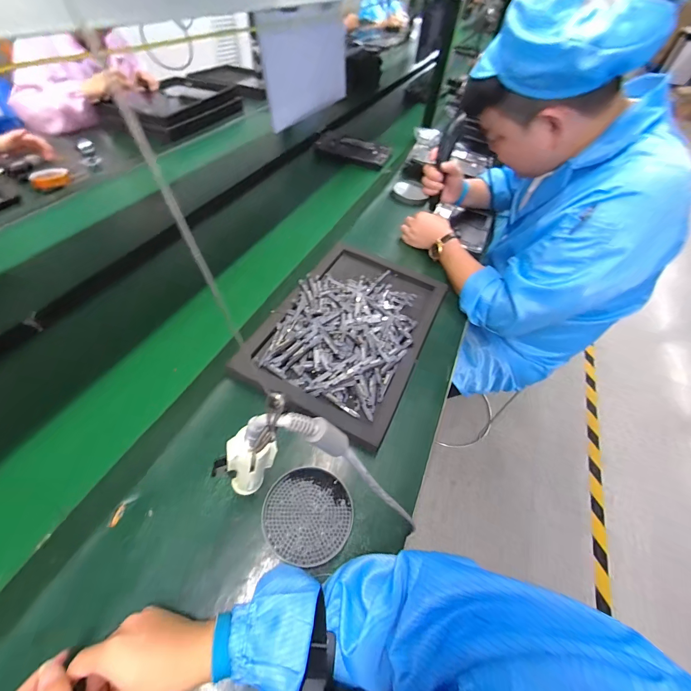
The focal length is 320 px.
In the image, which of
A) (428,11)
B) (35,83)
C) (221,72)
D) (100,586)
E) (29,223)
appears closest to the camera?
(100,586)

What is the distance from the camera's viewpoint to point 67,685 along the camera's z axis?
0.913ft

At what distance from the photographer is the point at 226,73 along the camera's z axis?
148.1 cm

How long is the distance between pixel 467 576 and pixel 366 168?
3.594 ft

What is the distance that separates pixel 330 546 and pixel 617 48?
2.373ft

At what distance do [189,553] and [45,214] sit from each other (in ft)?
2.83

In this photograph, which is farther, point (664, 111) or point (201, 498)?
point (664, 111)

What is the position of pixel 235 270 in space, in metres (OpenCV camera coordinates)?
(-0.240, -0.163, 0.705)

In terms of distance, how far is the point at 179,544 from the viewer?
391mm

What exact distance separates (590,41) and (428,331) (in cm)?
45.4

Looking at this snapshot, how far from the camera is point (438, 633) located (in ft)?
0.88

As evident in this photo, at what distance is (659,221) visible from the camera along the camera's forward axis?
1.607 ft

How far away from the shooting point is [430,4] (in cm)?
170.2

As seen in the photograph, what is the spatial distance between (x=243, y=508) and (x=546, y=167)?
0.76 metres

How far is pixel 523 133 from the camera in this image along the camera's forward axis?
0.55 meters

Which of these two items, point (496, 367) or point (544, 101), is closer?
point (544, 101)

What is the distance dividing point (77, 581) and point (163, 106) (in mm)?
1504

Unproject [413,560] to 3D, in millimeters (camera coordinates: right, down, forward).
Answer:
(63, 197, 295)

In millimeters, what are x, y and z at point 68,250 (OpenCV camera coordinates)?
(-667, -230, 775)

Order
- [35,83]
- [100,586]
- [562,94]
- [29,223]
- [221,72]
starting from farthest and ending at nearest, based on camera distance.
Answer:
1. [221,72]
2. [35,83]
3. [29,223]
4. [562,94]
5. [100,586]

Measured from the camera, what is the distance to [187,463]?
44.6 cm

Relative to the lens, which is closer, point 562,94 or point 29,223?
point 562,94

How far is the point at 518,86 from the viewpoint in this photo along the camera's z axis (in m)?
0.50
